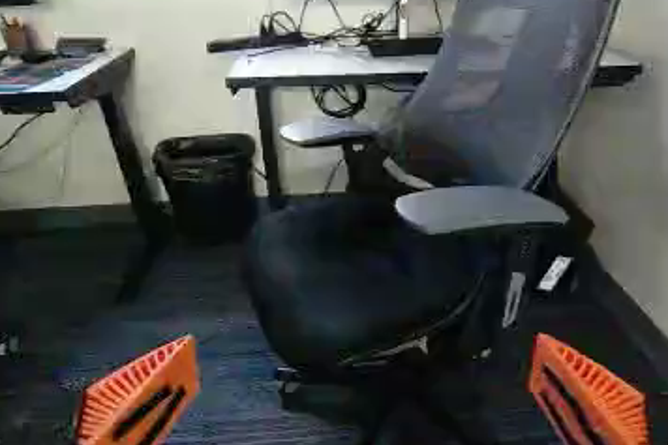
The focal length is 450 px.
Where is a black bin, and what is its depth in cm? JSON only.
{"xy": [207, 171], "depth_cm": 172.7}
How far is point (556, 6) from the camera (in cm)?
70.2
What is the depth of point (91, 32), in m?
1.634
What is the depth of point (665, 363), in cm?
131.1
